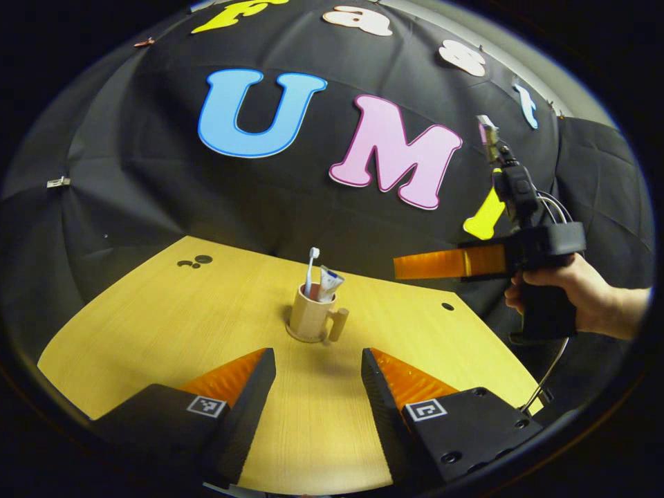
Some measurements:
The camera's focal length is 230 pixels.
Q1. which is deeper the spot at pixel <485, 355> or the spot at pixel <279, 411>
A1. It's the spot at pixel <485, 355>.

Q2. which is deeper the spot at pixel <290, 149> or the spot at pixel <466, 193>
A2. It's the spot at pixel <466, 193>.

Q3. which is deeper the spot at pixel <360, 163> or the spot at pixel <434, 221>
A3. It's the spot at pixel <434, 221>.

Q4. If you stretched a string from the spot at pixel <279, 411> straight to the spot at pixel <434, 221>, how long would it be?
A4. They're about 69.3 cm apart.

